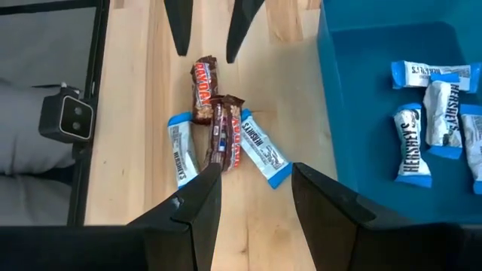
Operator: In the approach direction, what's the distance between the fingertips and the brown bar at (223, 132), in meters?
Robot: 0.143m ahead.
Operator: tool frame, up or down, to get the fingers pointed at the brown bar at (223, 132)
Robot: The gripper should go down.
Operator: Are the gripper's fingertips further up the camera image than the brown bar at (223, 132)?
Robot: No.
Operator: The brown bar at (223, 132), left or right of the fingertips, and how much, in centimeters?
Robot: Best guess: 2.8cm to the left.
